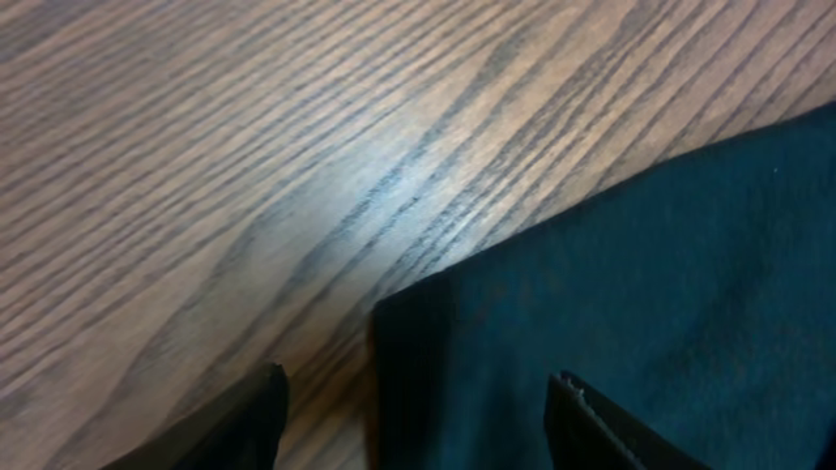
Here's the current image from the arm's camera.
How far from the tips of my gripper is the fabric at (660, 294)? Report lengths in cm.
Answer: 8.9 cm
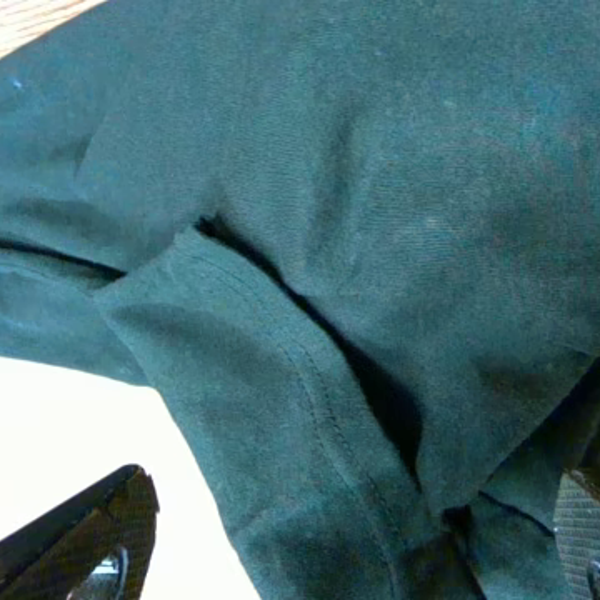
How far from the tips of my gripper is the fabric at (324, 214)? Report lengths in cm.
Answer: 10.7 cm
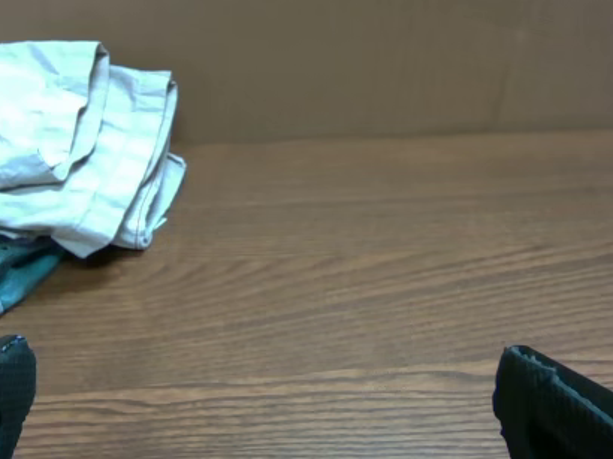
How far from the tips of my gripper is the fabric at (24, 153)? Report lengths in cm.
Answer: 29.5 cm
